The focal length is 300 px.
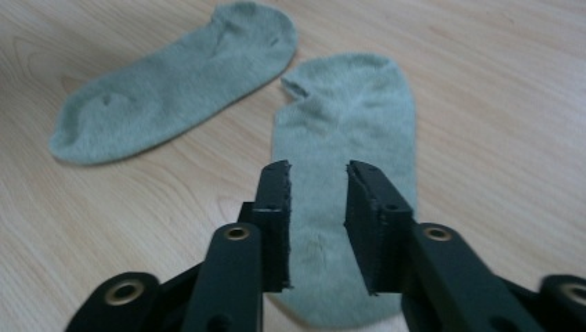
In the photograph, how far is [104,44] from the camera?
0.233 m

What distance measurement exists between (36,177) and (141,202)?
0.065m

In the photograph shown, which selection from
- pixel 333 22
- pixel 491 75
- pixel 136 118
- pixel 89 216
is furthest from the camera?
pixel 333 22

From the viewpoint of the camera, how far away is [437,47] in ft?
0.771

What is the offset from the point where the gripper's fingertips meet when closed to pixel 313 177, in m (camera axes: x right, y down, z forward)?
(0.003, 0.000, 0.057)

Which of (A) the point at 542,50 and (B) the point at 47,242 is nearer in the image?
(B) the point at 47,242

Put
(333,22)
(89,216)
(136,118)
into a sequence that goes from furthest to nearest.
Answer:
1. (333,22)
2. (136,118)
3. (89,216)

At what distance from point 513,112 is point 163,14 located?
0.920 ft

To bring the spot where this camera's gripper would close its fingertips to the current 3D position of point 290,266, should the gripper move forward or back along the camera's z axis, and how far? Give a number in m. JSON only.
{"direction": "forward", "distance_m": 0.028}

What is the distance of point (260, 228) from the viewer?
74 mm

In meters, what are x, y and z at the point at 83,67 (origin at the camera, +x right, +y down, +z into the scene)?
(-0.153, -0.072, 0.218)

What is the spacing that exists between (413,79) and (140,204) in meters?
0.195

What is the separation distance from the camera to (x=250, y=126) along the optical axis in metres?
0.189

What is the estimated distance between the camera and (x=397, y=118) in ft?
0.635

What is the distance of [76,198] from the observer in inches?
6.32

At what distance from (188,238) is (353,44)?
186 mm

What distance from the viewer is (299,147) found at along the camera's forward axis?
18.0 centimetres

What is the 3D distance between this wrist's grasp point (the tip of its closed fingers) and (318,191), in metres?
0.053

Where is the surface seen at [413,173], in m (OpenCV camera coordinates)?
(0.069, 0.005, 0.171)

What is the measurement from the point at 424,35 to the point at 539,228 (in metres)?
0.167

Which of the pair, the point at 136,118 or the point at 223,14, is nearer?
the point at 136,118

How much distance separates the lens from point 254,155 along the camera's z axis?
0.177 metres

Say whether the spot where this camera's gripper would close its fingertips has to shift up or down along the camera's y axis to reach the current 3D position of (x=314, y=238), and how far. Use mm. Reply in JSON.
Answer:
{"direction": "down", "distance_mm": 29}

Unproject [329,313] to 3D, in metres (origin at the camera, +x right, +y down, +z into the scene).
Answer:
(0.016, 0.064, 0.130)

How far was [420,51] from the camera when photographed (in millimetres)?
232

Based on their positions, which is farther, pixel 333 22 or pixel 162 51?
pixel 333 22

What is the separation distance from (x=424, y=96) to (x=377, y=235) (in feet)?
0.533
